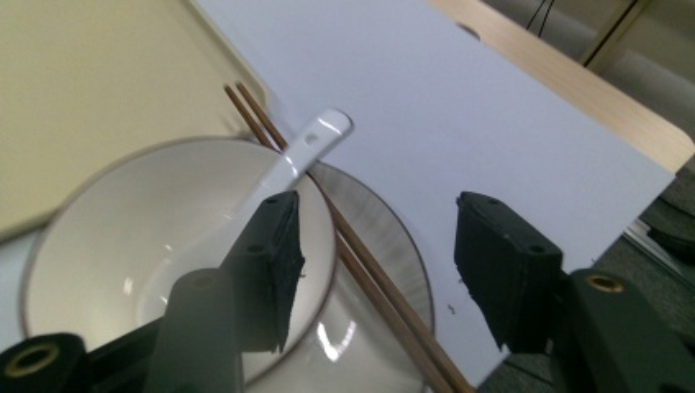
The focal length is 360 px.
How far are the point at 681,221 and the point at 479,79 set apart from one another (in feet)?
4.087

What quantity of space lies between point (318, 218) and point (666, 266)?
1.319 meters

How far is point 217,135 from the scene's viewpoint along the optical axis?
0.844 feet

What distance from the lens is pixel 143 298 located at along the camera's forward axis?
6.41 inches

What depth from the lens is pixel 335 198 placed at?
0.208 m

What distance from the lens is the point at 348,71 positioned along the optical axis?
313 mm

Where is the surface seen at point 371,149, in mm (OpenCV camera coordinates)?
(18, -34, 264)

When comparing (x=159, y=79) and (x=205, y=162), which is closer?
(x=205, y=162)

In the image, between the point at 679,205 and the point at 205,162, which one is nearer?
the point at 205,162

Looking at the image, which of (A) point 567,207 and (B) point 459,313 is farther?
(A) point 567,207

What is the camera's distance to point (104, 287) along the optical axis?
149 millimetres

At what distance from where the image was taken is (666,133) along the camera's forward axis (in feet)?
1.107

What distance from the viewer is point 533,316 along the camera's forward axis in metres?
0.073

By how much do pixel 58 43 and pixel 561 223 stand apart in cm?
42.3

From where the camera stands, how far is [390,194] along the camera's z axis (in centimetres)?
24.4

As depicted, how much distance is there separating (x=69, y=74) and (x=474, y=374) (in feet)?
1.173

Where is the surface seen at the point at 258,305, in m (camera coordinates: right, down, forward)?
(-0.018, 0.023, 0.073)

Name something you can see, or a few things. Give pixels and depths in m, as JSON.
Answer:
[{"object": "plate", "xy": [386, 238], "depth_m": 0.196}, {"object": "white spoon", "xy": [304, 151], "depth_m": 0.157}, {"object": "bowl", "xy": [99, 238], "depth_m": 0.149}]
